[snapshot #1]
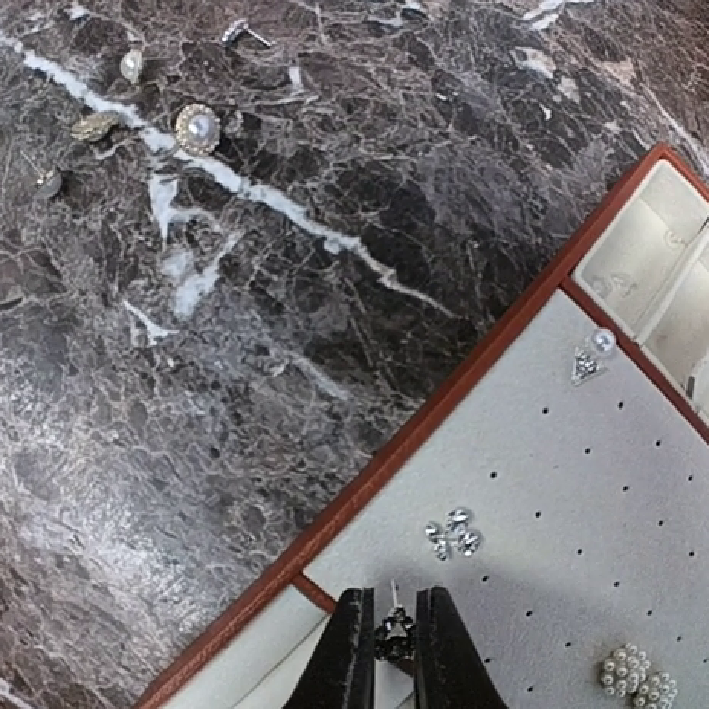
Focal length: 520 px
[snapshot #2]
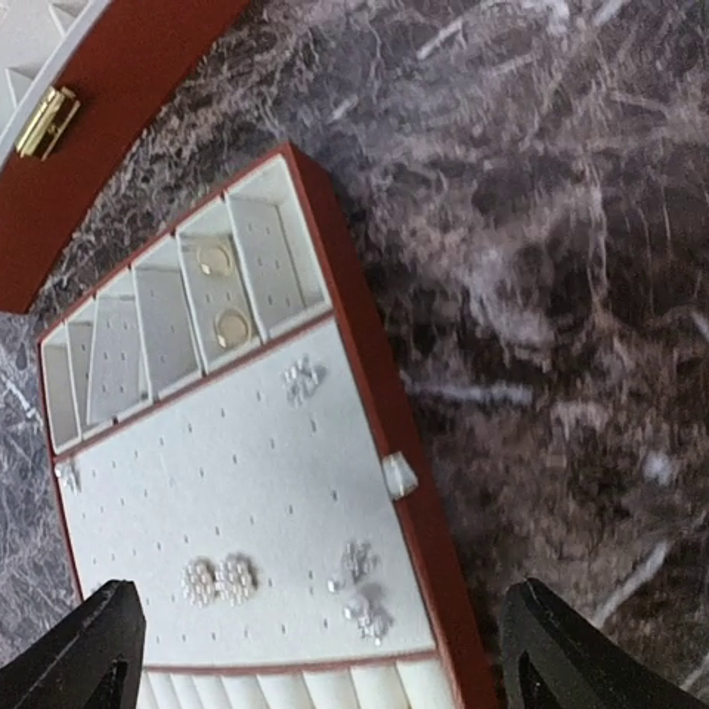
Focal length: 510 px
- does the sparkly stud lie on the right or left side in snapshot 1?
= left
